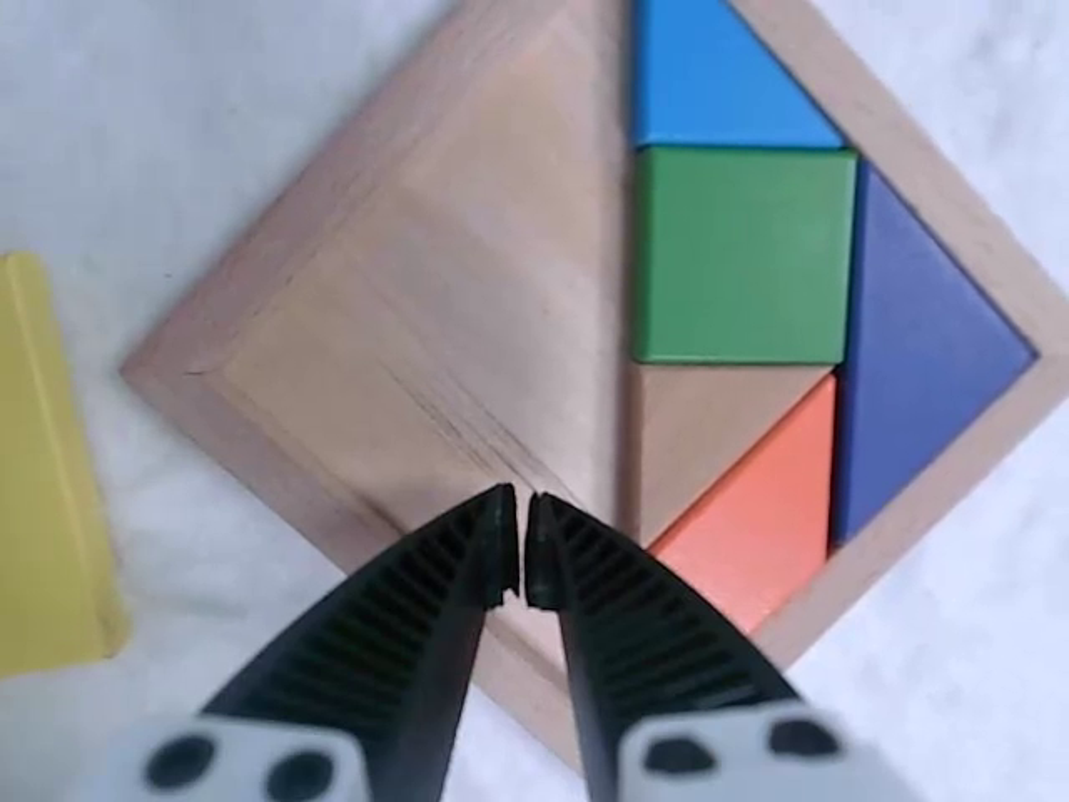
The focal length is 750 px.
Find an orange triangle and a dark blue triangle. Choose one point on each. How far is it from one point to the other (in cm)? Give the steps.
Orange triangle: at (752, 518), depth ≈ 13.1 cm
Dark blue triangle: at (927, 351), depth ≈ 13.0 cm
Offset across the image ≈ 4.1 cm
Depth offset = 13.1 − 13.0 = 0.1 cm
Distance = √(offset across the image² + depth offset²) = √(4.1² + 0.1²) = 4.1 cm
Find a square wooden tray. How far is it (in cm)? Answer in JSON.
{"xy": [351, 301], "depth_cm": 12.8}
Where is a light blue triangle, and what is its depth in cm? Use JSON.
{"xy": [719, 76], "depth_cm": 12.2}
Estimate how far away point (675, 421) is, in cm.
12.9
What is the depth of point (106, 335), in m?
0.128
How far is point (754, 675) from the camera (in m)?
0.084
